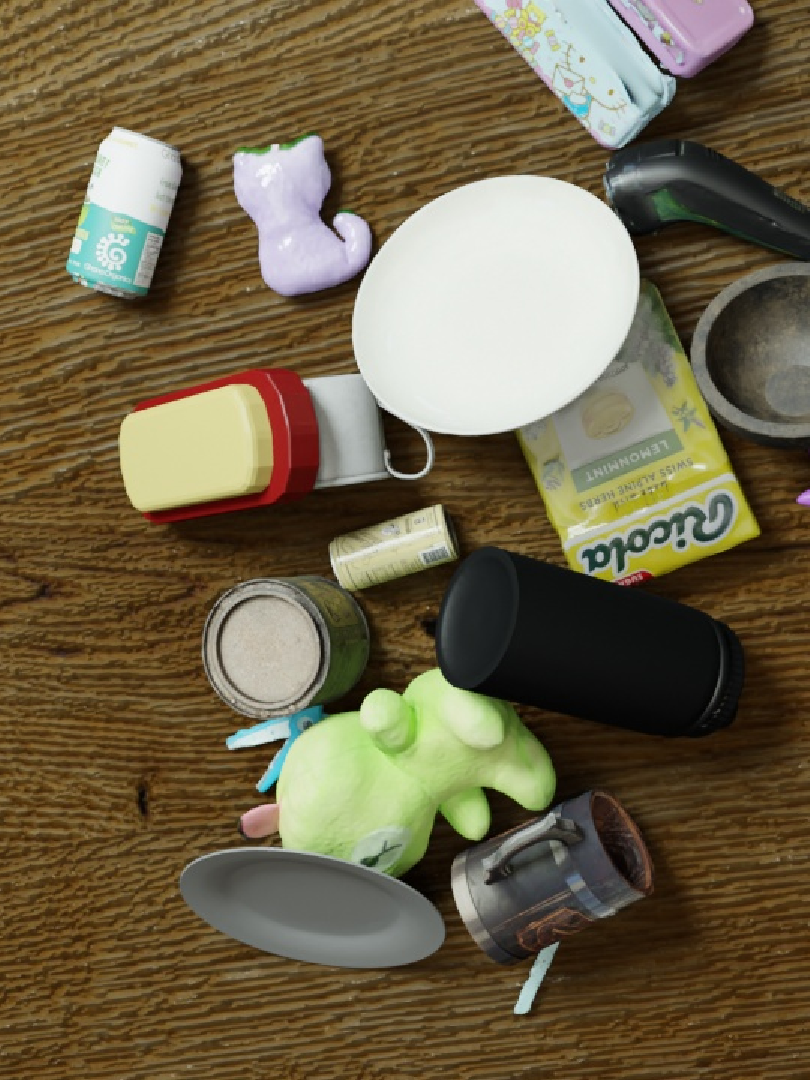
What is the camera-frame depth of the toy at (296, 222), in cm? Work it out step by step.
Edge pixels: (280, 144), (326, 289)
Real size across the line of sight ≈ 9.9 cm
Apparent size = √((326 − 280)² + (289 − 144)²) = 152 px
Focal length ≈ 1380 px
Distance = focal length × real size / apparent size = 1380 × 9.9 / 152 = 89.9 cm
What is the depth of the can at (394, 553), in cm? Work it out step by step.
Edge pixels: (332, 569), (452, 530)
Real size across the line of sight ≈ 8.3 cm
Apparent size = √((452 − 332)² + (569 − 530)²) = 126 px
Distance = focal length × real size / apparent size = 1380 × 8.3 / 126 = 90.9 cm
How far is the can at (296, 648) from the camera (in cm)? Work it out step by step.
Edge pixels: (202, 647), (369, 647)
Real size across the line of sight ≈ 11.0 cm
Apparent size = 369 − 202 = 167 px
Distance = focal length × real size / apparent size = 1380 × 11.0 / 167 = 90.9 cm
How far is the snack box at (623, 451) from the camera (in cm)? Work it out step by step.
Edge pixels: (644, 281), (753, 539)
Real size across the line of sight ≈ 17.9 cm
Apparent size = √((753 − 644)² + (539 − 281)²) = 280 px
Distance = focal length × real size / apparent size = 1380 × 17.9 / 280 = 88.2 cm
